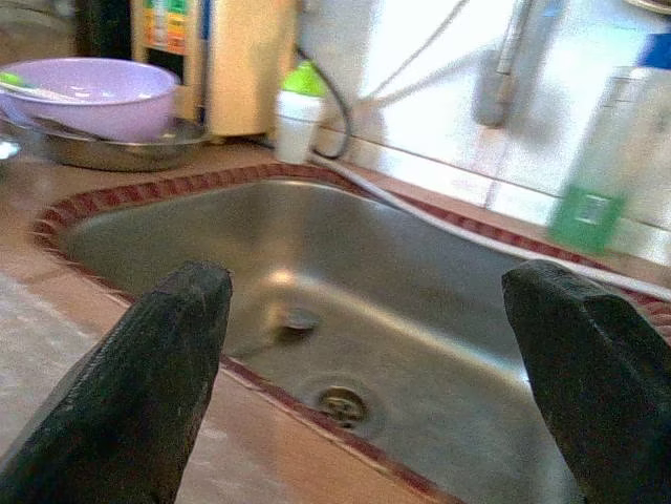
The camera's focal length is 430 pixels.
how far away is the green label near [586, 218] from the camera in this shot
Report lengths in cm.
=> Its depth is about 41.5 centimetres.
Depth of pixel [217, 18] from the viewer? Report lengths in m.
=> Somewhere near 0.437 metres.
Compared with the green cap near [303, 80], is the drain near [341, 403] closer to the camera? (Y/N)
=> Y
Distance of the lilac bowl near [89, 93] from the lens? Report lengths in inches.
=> Maybe 16.4 inches.
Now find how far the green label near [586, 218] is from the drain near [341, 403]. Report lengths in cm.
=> Straight line: 30.2 centimetres.
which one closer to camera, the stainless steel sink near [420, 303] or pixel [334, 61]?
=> Should be the stainless steel sink near [420, 303].
